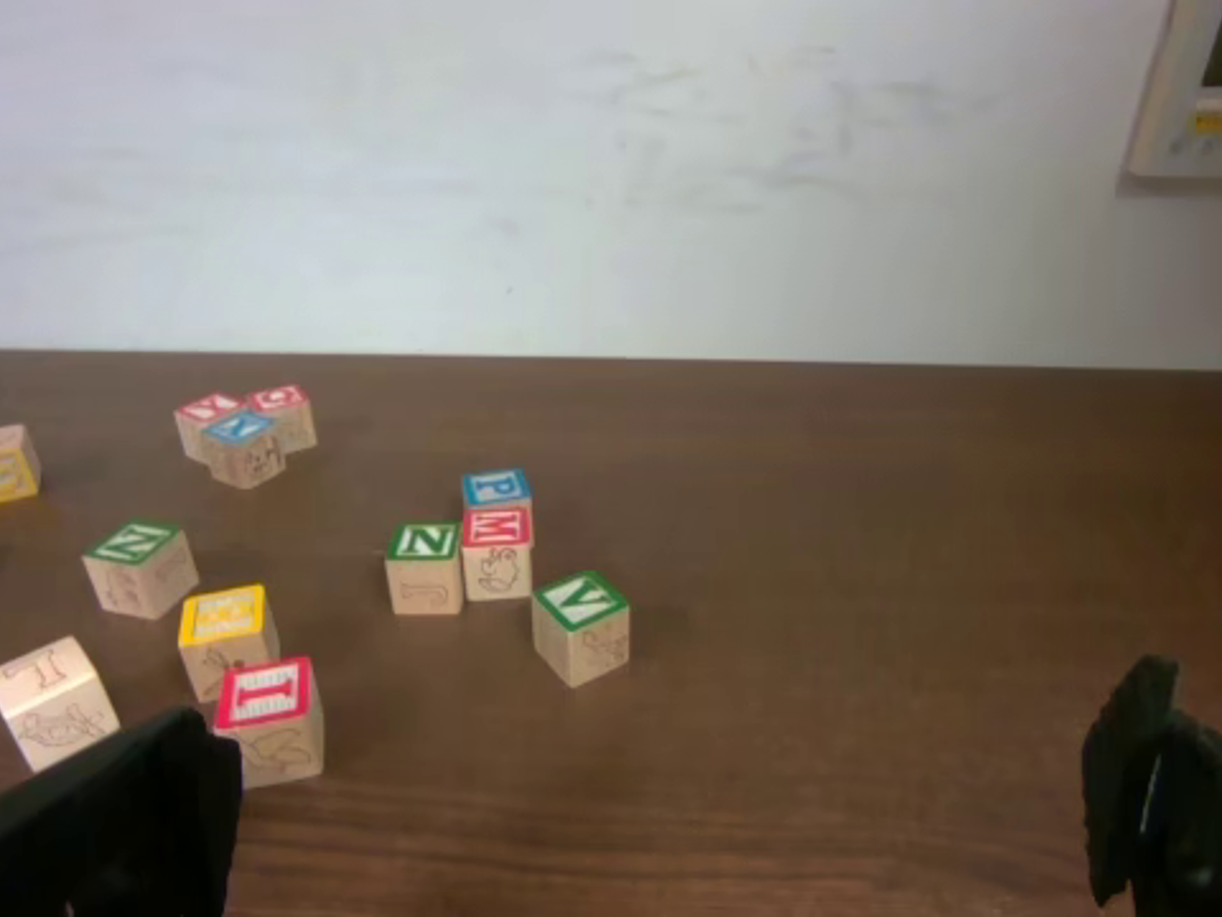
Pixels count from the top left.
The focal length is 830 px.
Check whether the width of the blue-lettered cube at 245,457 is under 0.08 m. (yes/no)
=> yes
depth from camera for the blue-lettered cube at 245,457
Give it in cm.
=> The depth is 45.6 cm.
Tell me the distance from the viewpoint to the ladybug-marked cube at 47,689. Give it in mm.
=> Maybe 290 mm.
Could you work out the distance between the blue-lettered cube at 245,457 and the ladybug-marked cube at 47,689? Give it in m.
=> Estimated: 0.185 m.
